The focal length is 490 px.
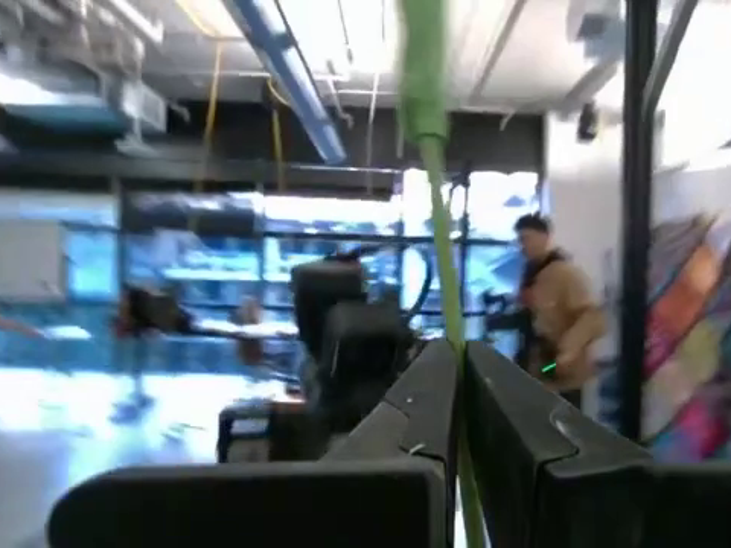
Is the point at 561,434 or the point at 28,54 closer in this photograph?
the point at 561,434

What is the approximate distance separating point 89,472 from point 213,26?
323.3cm

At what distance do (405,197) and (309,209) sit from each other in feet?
3.146

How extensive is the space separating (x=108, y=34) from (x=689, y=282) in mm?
4249

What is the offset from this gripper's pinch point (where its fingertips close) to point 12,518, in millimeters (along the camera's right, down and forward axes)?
(-1858, 1263, 2645)

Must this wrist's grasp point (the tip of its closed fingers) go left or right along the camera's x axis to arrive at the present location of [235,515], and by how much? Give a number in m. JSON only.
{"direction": "left", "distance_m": 0.031}

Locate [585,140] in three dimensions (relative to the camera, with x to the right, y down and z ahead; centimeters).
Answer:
(221.8, -134.3, 477.0)

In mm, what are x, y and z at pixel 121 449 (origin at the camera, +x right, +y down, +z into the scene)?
(-1733, 1259, 3681)

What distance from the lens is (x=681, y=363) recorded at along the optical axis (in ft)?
9.988

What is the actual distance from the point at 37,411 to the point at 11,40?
2.868 meters

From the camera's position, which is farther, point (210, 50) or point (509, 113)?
point (509, 113)

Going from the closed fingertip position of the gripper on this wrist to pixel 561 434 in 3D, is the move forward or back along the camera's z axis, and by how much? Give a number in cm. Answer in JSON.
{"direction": "back", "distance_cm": 4.5}

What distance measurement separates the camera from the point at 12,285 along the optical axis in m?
4.869

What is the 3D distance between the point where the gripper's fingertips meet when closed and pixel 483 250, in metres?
4.592

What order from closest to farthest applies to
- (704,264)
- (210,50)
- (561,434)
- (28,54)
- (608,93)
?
(561,434), (704,264), (28,54), (210,50), (608,93)

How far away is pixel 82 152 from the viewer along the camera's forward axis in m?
4.973

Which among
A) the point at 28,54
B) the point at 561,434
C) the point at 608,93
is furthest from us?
the point at 608,93

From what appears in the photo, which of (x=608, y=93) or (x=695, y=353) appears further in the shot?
(x=608, y=93)

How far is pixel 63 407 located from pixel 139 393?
597 millimetres

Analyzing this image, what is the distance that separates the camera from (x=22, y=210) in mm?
4928

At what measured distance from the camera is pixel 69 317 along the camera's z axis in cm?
492.0

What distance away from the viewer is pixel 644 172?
2.290 ft

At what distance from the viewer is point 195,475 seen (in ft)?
0.120

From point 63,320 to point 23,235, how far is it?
0.871 meters

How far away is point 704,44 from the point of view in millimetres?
3031

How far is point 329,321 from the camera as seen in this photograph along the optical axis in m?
0.370

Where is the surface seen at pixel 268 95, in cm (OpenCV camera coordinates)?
(-90.5, -170.4, 482.0)
